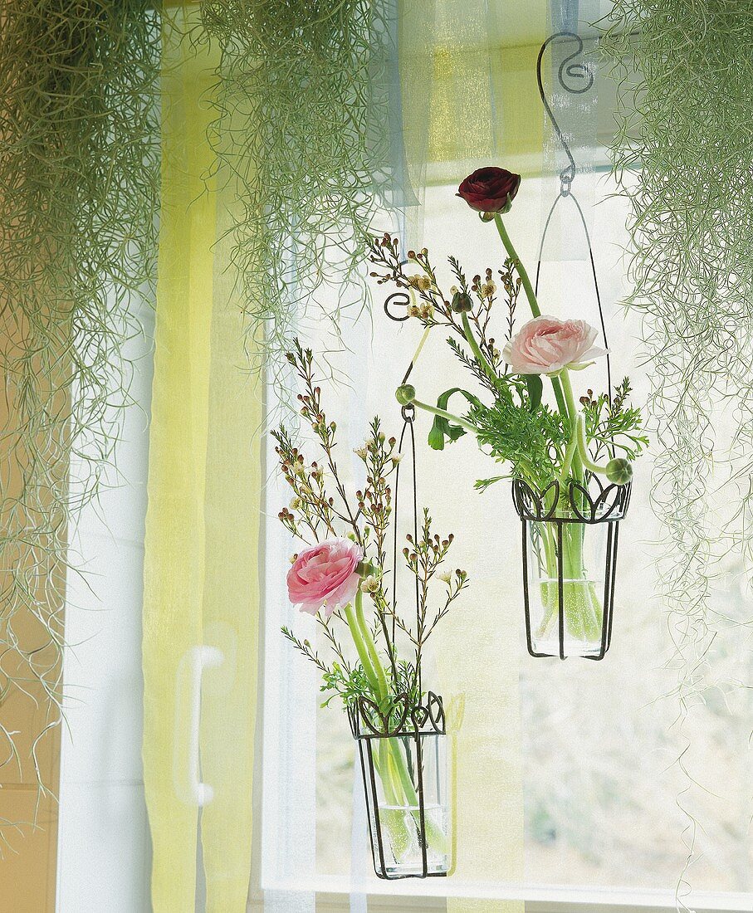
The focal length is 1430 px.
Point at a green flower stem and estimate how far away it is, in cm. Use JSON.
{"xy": [529, 297], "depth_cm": 110.4}
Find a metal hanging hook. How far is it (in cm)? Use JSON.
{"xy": [569, 87], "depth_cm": 119.7}
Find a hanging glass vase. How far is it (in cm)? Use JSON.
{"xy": [405, 786], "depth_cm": 106.6}
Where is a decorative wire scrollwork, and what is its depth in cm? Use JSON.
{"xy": [571, 501], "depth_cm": 104.8}
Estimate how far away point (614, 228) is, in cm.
127.4
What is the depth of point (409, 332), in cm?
124.0
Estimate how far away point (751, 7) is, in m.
1.081
